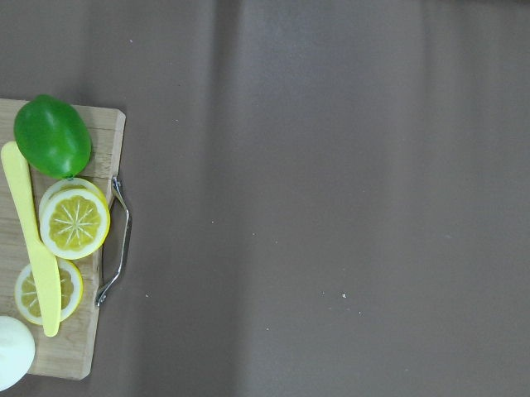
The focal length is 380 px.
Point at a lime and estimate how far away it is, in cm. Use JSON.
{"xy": [52, 136], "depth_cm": 30.1}
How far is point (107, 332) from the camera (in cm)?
34.3
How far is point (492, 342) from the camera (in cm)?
33.6
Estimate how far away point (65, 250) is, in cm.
31.8
